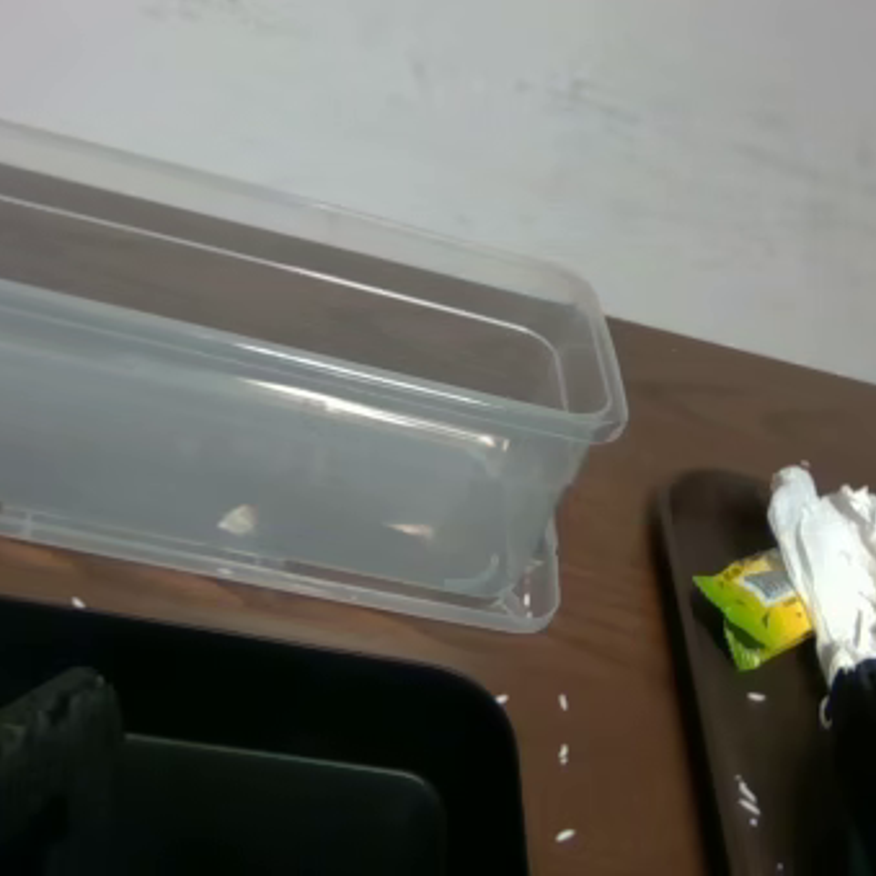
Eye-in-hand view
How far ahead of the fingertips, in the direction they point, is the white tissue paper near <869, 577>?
9 in
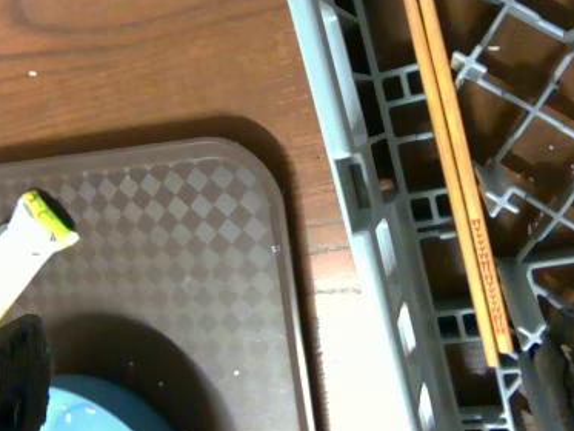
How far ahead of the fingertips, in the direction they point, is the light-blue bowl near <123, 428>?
6 in
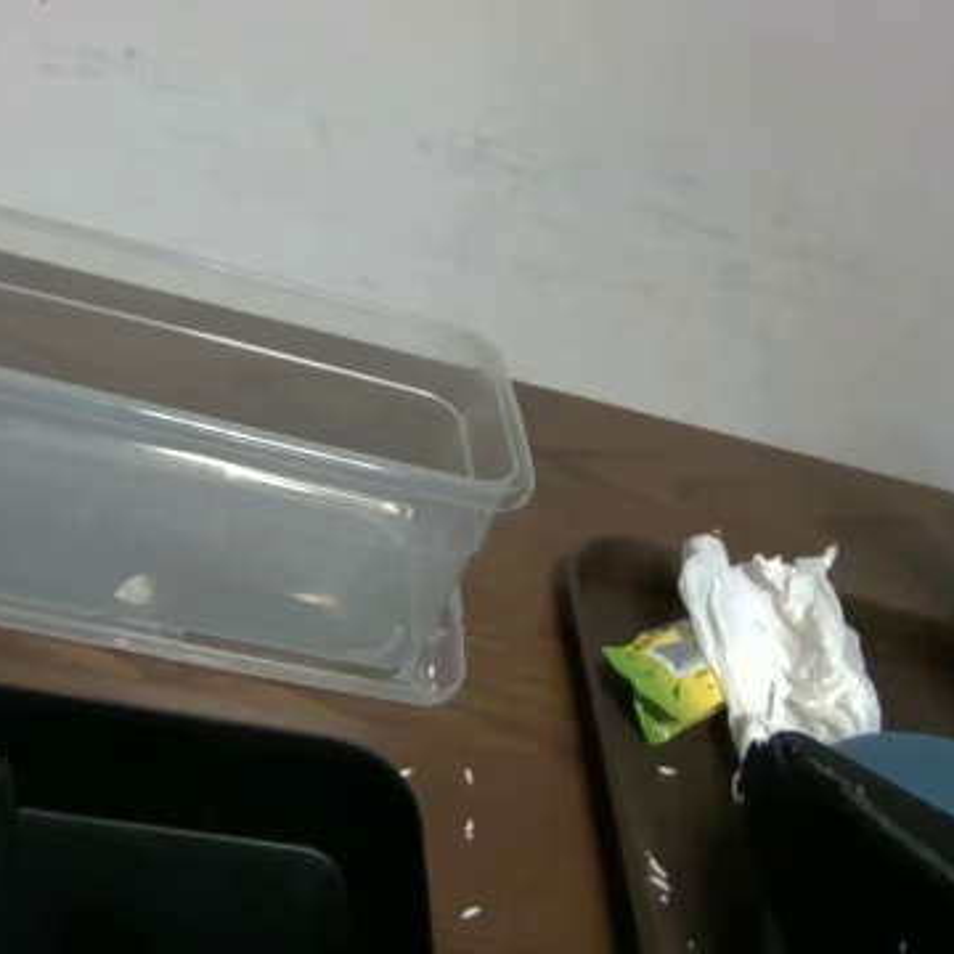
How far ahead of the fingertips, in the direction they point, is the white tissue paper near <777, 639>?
9 in
